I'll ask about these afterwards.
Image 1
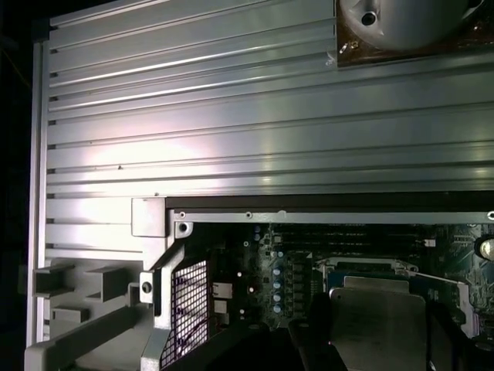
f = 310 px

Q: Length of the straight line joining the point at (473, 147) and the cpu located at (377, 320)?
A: Roughly 25.1 centimeters
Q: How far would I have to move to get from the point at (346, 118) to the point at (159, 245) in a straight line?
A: Roughly 22.9 centimeters
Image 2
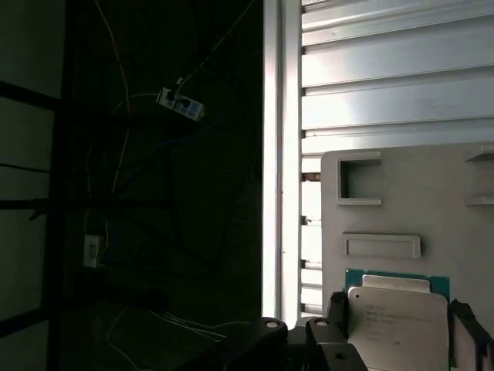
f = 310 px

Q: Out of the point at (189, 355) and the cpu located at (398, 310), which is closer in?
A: The cpu located at (398, 310)
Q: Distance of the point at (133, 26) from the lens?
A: Roughly 130.4 centimeters
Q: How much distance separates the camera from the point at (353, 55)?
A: Roughly 24.4 centimeters
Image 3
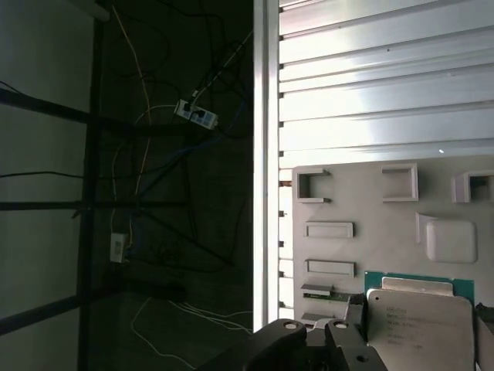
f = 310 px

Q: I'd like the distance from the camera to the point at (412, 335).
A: Roughly 13.1 centimeters
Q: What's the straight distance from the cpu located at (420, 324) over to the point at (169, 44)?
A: Roughly 145.8 centimeters
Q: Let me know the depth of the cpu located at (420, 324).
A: Roughly 13.0 centimeters
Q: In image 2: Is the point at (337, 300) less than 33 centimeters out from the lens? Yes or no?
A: Yes
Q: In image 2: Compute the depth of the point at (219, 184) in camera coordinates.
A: Roughly 112.1 centimeters
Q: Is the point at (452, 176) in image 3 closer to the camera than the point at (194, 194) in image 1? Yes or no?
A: Yes
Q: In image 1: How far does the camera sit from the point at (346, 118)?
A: Roughly 32.0 centimeters
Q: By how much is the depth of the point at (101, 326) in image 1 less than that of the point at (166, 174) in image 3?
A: 99.0 centimeters
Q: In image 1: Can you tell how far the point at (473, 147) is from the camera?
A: Roughly 28.2 centimeters
